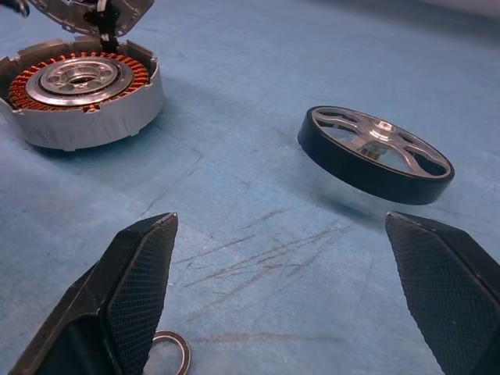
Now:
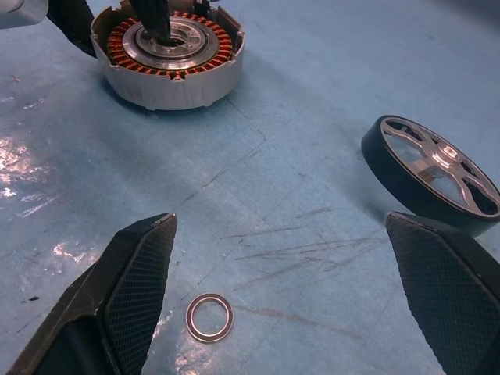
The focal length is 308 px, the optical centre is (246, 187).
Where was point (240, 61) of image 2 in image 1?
[159, 85]
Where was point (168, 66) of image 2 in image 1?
[80, 101]
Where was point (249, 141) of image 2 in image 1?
[184, 161]
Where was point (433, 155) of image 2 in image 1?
[370, 132]
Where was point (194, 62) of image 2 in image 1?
[109, 93]
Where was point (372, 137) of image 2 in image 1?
[307, 128]
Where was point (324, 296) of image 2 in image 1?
[292, 303]
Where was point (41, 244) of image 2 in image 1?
out of view
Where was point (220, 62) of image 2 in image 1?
[136, 88]
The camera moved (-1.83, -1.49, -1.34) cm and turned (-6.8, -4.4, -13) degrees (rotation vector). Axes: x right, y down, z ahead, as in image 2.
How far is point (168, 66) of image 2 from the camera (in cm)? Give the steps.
Match in image 1: (80, 101)
Lens distortion: small
With the camera's turn undone = (80, 101) rotated by (6.8, 4.4, 13) degrees = (130, 31)
Shift in x = 130 - 168 = -38 px
Pixels from centre = 130 - 246 = -116 px
Depth = (focal length × move right - pixels from centre × move ahead) / shift = (308 × (-1.83) - (-116) × (-1.34)) / (-38) = (-563.64 - 155.44) / (-38) = -719.08 / (-38) = 18.9 cm
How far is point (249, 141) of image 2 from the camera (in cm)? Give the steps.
Match in image 1: (184, 161)
Lens distortion: small
With the camera's turn undone = (184, 161) rotated by (6.8, 4.4, 13) degrees = (219, 114)
Shift in x = 219 - 249 = -30 px
Pixels from centre = 219 - 246 = -27 px
Depth = (focal length × move right - pixels from centre × move ahead) / shift = (308 × (-1.83) - (-27) × (-1.34)) / (-30) = (-563.64 - 36.18) / (-30) = -599.82 / (-30) = 20.0 cm
